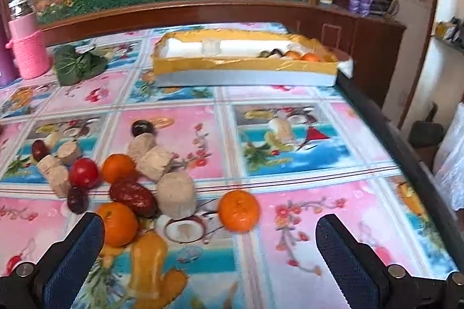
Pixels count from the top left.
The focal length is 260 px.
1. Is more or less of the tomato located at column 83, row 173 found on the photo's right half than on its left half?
less
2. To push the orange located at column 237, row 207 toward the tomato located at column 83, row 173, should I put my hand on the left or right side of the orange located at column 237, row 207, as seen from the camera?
right
